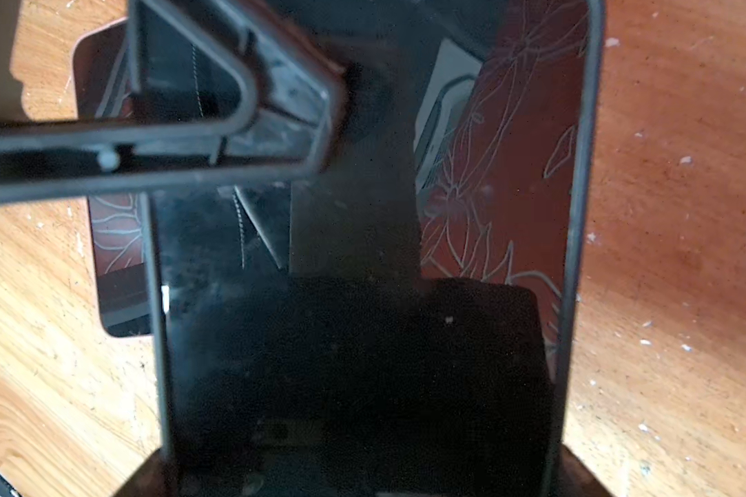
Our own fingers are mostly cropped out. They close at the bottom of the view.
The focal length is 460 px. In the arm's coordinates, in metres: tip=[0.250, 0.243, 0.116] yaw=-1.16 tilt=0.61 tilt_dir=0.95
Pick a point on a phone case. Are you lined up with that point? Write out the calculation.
Phone case: at (357, 341)
Spot straight below the gripper: (364, 470)
Gap right in the image ≈ 0.003 m
Gap up in the image ≈ 0.028 m
Image right, in the arm's axes = (cos(yaw), sin(yaw)) = (cos(-1.16), sin(-1.16)) = (0.399, -0.917)
Image up, in the arm's axes = (-sin(yaw), cos(yaw)) = (0.917, 0.399)
Move = gap right × image right + gap up × image up = 0.003 × (0.399, -0.917) + 0.028 × (0.917, 0.399) = (0.027, 0.008) m
Goal = tip + move = (0.250, 0.243) + (0.027, 0.008) = (0.277, 0.251) m
Distance to move = √(0.027² + 0.008²) = 0.028 m
Lined up (within 0.02 m)? 0.028 ≥ 0.02, so no
